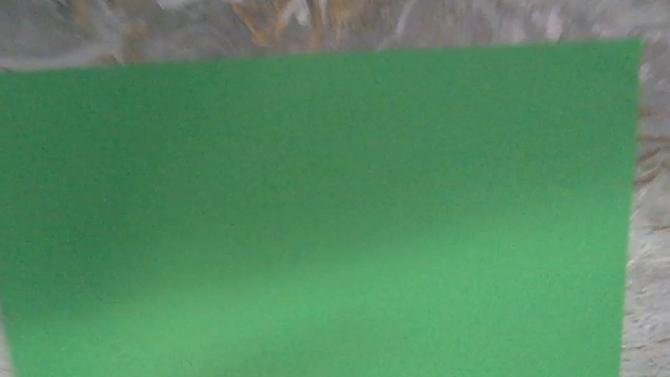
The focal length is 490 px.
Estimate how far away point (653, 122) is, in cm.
15.8
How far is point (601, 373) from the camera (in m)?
0.174
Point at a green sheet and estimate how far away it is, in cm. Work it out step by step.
Location: (313, 276)
Opposite edges: (4, 319), (622, 290)
Size in the image = √((622 − 4)² + (319 − 290)²) = 619 px
True size ≈ 19.6 cm
Distance = focal length × true size ÷ size in the image = 490 × 19.6 ÷ 619 = 15.5 cm
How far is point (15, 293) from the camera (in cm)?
12.8
